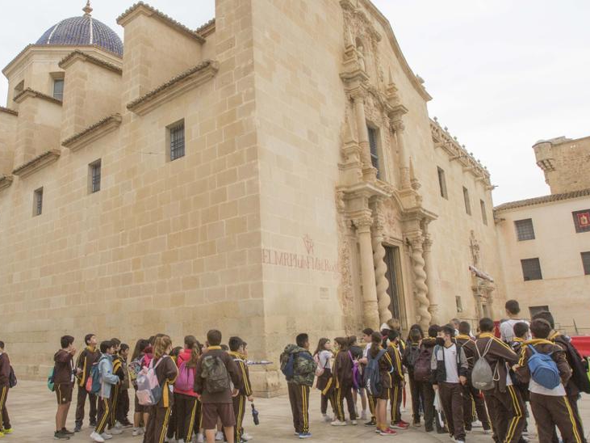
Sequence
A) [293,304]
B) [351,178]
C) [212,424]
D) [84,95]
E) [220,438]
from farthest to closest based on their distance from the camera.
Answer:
[84,95], [351,178], [293,304], [220,438], [212,424]

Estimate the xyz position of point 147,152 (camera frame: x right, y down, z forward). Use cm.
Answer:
(-399, -186, 1298)

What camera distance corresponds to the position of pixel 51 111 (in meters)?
19.6

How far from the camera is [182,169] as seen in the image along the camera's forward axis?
12.0m

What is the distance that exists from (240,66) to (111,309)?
712 cm

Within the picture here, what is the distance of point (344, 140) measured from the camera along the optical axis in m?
14.0

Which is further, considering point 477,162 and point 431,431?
point 477,162

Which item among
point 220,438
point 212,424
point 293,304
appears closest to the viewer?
point 212,424

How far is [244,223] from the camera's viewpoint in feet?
34.4

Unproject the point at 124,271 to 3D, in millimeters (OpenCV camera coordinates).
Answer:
(-4551, 1320, 12796)

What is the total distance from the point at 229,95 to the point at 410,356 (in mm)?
7164

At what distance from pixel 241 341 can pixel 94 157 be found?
1052 cm

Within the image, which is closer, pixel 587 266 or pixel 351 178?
pixel 351 178

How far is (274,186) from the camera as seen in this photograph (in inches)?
426

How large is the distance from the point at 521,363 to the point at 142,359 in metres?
4.69

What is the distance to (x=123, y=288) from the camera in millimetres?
12739

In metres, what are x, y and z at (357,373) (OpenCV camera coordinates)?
(0.91, 2.26, 7.48)

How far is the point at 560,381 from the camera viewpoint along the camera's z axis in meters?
5.01

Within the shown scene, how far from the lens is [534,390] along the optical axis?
17.0ft

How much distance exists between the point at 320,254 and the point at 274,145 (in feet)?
9.17

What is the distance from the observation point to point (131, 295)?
40.8 ft

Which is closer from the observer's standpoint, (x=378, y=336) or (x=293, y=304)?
(x=378, y=336)

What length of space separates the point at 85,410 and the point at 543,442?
7.83 m
